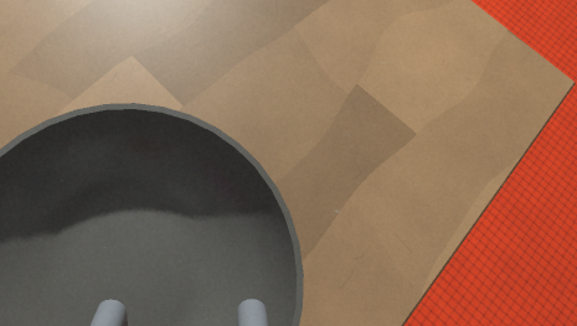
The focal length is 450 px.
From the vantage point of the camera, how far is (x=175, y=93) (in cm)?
24.4

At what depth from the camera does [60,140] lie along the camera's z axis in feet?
0.638

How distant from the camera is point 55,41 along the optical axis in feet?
0.771

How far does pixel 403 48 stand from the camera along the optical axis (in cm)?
29.1

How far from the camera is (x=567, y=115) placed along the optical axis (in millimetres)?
1252

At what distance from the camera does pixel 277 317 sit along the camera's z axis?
198 millimetres

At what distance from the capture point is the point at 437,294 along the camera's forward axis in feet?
3.357
